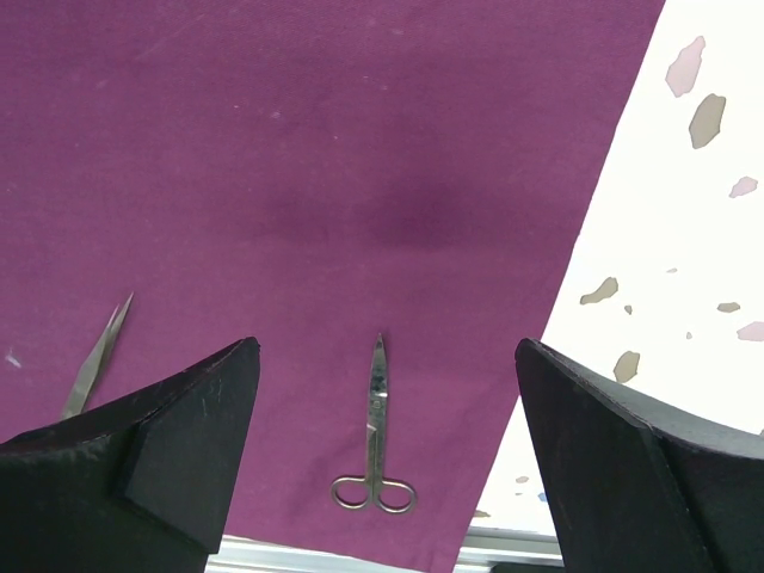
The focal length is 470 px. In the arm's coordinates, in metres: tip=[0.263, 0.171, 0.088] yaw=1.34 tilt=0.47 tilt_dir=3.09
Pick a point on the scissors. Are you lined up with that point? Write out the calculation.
Scissors: pixel (375, 484)
Spot straight below the gripper: (403, 265)
Offset right in the picture ≈ -0.016 m
Offset up in the picture ≈ -0.145 m
Picture right, in the arm's axes = (cos(yaw), sin(yaw)) = (cos(1.34), sin(1.34)) = (0.229, 0.973)
Picture up, in the arm's axes = (-sin(yaw), cos(yaw)) = (-0.973, 0.229)
Move = offset right × picture right + offset up × picture up = -0.016 × (0.229, 0.973) + (-0.145) × (-0.973, 0.229) = (0.137, -0.049) m
New position = tip + move = (0.263, 0.171) + (0.137, -0.049) = (0.400, 0.122) m
Distance to move = √(0.137² + (-0.049)²) = 0.145 m
Lined up (within 0.02 m)? 0.145 ≥ 0.02, so no
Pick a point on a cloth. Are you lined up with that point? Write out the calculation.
Cloth: pixel (306, 176)
Spot straight below the gripper: (403, 265)
Offset right in the picture ≈ -0.043 m
Offset up in the picture ≈ 0.041 m
Picture right, in the arm's axes = (cos(yaw), sin(yaw)) = (cos(1.34), sin(1.34)) = (0.229, 0.973)
Picture up, in the arm's axes = (-sin(yaw), cos(yaw)) = (-0.973, 0.229)
Move = offset right × picture right + offset up × picture up = -0.043 × (0.229, 0.973) + 0.041 × (-0.973, 0.229) = (-0.050, -0.032) m
New position = tip + move = (0.263, 0.171) + (-0.050, -0.032) = (0.213, 0.139) m
Distance to move = √((-0.050)² + (-0.032)²) = 0.059 m
Lined up (within 0.02 m)? 0.059 ≥ 0.02, so no
